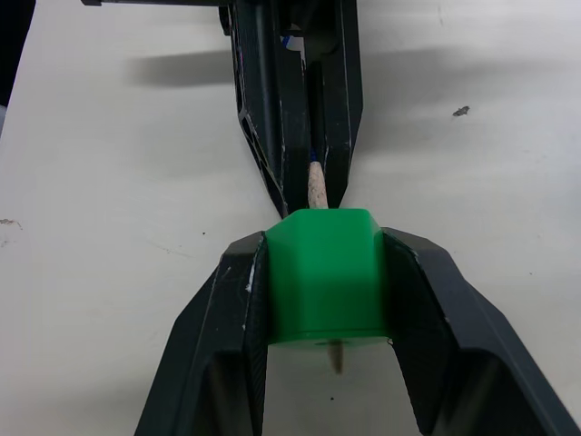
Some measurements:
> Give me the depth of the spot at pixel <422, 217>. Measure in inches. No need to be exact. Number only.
4
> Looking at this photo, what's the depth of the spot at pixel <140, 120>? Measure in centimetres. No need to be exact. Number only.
13
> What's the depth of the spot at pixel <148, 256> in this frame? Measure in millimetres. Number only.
108
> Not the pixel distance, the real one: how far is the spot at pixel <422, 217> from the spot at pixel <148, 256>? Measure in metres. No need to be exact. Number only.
0.09
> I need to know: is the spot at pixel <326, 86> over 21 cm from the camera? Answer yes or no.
no
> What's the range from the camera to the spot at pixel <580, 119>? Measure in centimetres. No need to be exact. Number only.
13
